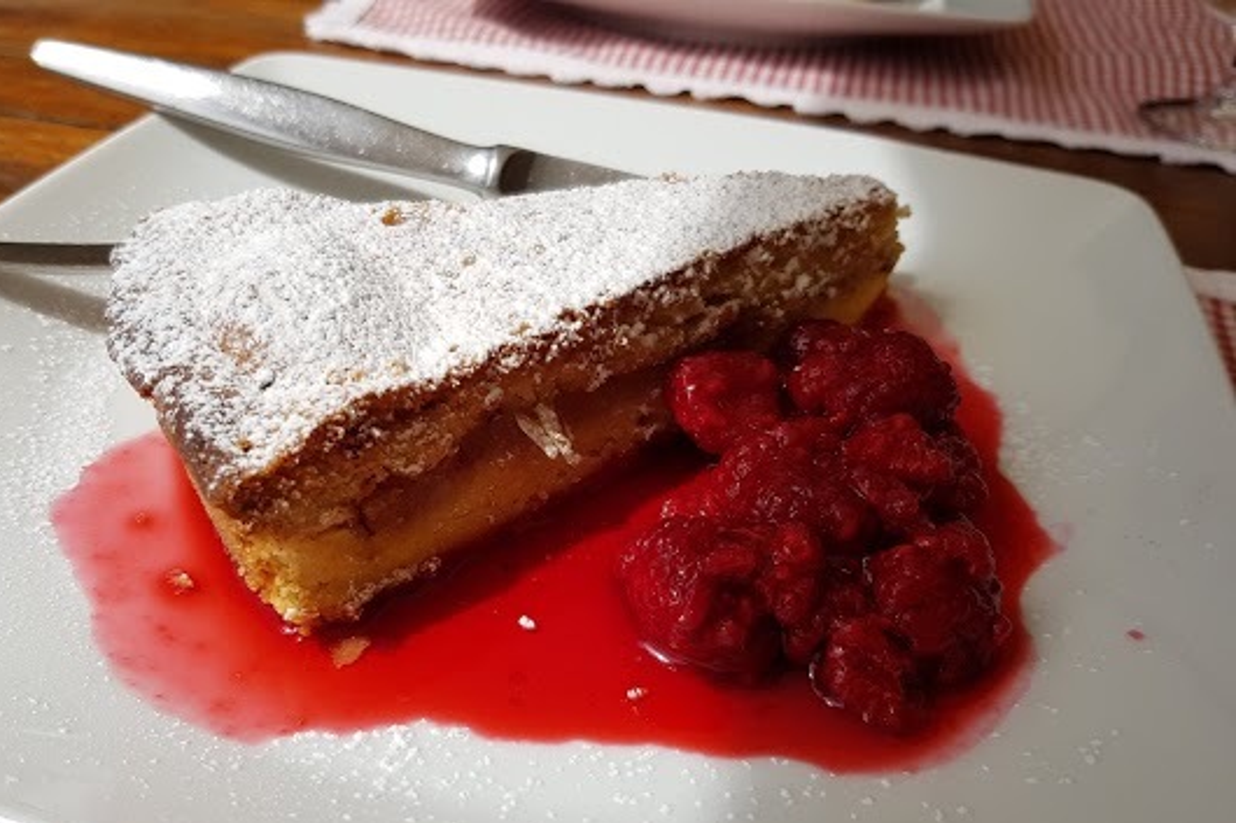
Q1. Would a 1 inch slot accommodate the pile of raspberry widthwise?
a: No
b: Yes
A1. a

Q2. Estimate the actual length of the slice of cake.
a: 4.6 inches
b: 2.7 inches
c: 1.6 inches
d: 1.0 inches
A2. a

